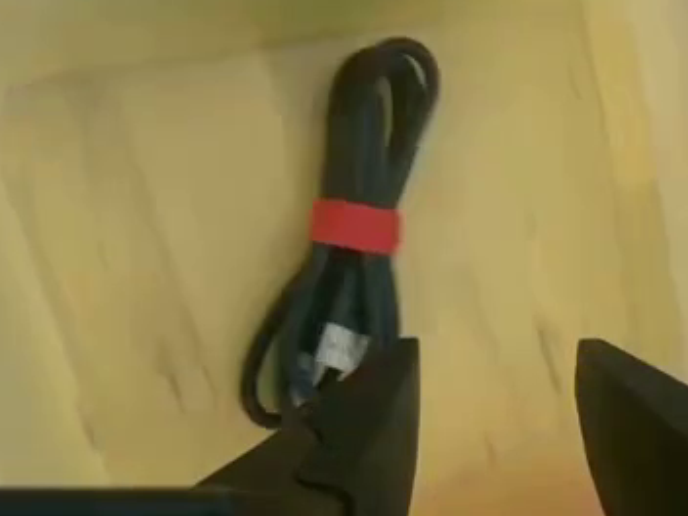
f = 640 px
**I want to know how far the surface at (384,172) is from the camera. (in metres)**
0.195 m

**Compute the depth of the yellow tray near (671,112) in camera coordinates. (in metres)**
0.250 m

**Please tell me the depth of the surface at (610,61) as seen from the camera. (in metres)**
0.247 m

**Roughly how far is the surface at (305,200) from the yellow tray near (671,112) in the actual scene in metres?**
0.159 m

